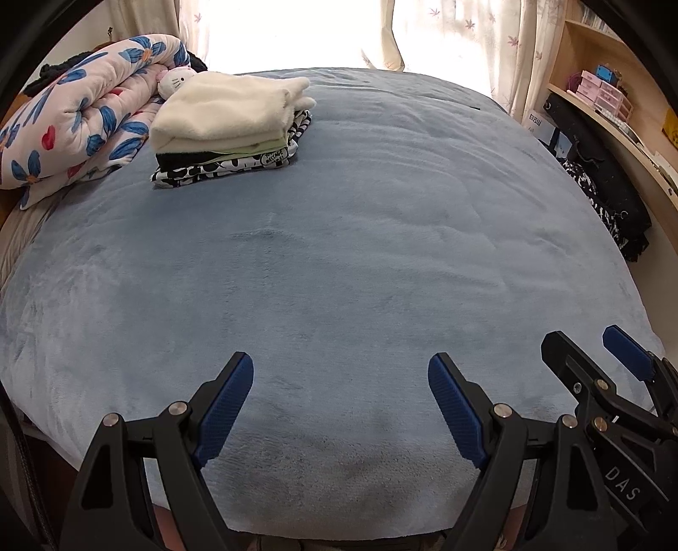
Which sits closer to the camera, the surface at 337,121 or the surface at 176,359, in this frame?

The surface at 176,359.

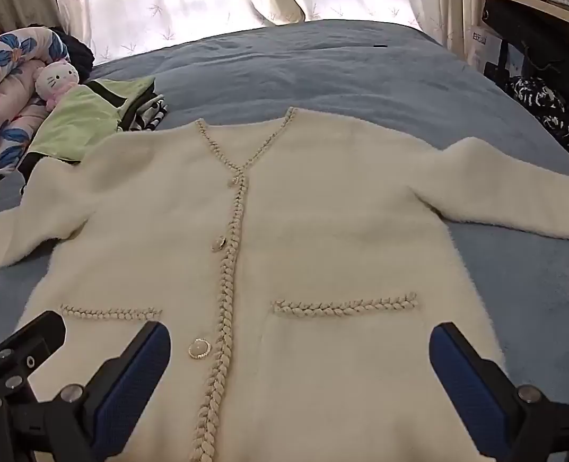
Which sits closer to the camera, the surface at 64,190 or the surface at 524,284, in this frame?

The surface at 524,284.

